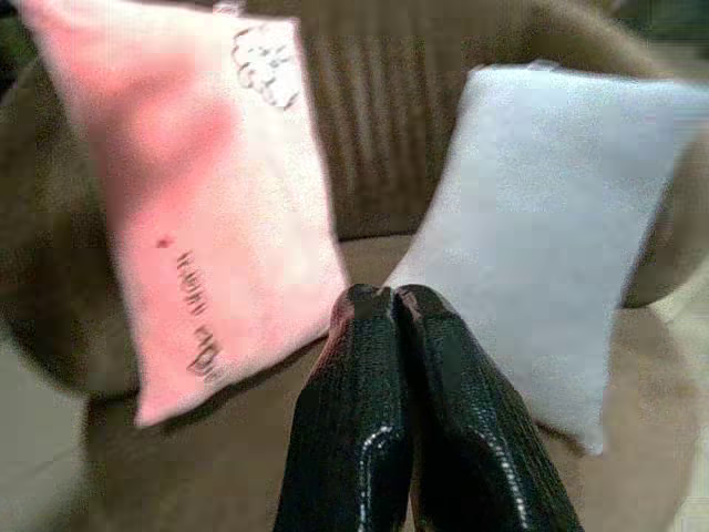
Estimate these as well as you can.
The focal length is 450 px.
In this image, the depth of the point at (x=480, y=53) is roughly 0.615 meters.
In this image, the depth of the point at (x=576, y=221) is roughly 0.456 meters.
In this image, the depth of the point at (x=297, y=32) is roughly 0.578 meters.
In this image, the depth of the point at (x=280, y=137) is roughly 0.476 meters.
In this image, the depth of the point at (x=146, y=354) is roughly 0.438 meters.
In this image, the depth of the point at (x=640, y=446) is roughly 0.486 meters.
